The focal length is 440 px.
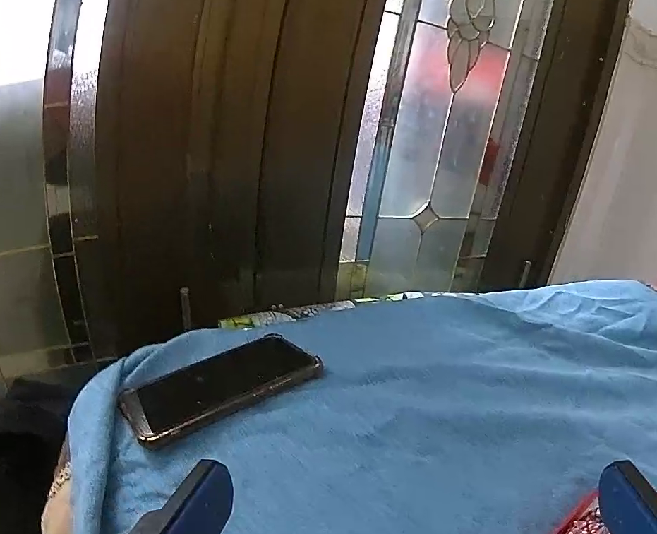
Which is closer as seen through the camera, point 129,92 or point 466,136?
point 129,92

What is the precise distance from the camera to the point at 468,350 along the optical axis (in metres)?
0.39

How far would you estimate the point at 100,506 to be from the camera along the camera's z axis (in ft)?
0.69

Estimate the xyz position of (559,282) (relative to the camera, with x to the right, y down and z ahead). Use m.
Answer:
(0.581, 0.027, 0.987)

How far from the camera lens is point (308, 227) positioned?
732 mm

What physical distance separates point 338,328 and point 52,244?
48.9 centimetres

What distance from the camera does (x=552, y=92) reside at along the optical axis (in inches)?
30.38

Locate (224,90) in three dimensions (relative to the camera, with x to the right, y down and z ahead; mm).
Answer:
(-157, -255, 580)

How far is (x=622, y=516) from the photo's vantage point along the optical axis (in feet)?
0.23

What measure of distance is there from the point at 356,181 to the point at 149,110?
36.1 centimetres

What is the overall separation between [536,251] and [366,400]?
31.96 inches

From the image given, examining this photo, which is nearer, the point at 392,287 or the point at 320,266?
the point at 320,266

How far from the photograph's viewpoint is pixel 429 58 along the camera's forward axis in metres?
0.67

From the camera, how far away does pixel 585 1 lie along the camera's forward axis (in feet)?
2.24

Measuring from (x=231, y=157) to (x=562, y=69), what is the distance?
26.64 inches

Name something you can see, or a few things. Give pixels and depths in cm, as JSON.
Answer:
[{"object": "blue terry cloth", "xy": [422, 417], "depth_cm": 29.9}, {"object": "black smartphone", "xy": [221, 389], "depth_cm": 30.8}]

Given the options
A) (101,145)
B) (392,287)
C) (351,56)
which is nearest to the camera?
(101,145)

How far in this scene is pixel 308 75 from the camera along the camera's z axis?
2.013 ft
